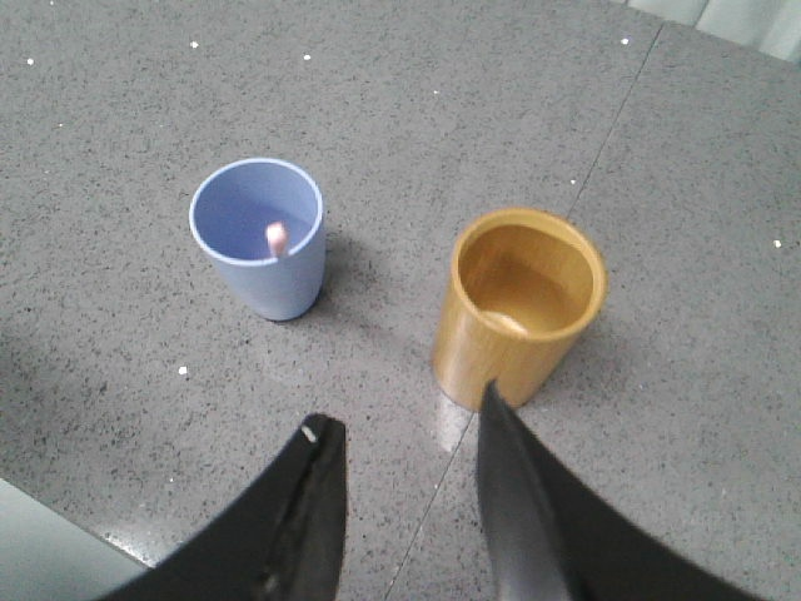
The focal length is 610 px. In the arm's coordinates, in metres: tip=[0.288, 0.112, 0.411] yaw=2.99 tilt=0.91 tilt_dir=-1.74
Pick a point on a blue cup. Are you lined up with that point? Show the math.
Blue cup: at (248, 194)
Going straight down, the gripper lands: below the picture
Gap right in the picture ≈ -0.097 m
Gap up in the picture ≈ 0.231 m
Picture right, in the arm's axes = (cos(yaw), sin(yaw)) = (cos(2.99), sin(2.99)) = (-0.989, 0.151)
Picture up, in the arm's axes = (-sin(yaw), cos(yaw)) = (-0.151, -0.989)
Move = gap right × picture right + gap up × picture up = -0.097 × (-0.989, 0.151) + 0.231 × (-0.151, -0.989) = (0.061, -0.243) m
Goal = tip + move = (0.288, 0.112) + (0.061, -0.243) = (0.349, -0.131) m
Length of the move = √(0.061² + (-0.243)²) = 0.251 m
Lined up (within 0.02 m)? 0.251 ≥ 0.02, so no
